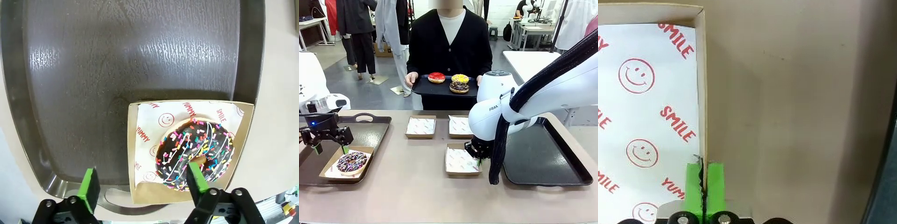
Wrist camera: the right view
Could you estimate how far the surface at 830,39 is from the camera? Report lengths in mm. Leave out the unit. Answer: 140
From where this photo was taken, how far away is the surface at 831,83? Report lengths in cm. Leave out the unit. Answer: 14.8
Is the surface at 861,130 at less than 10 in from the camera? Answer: Yes
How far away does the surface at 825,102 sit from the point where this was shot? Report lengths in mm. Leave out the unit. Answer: 152
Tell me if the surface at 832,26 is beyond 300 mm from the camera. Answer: No
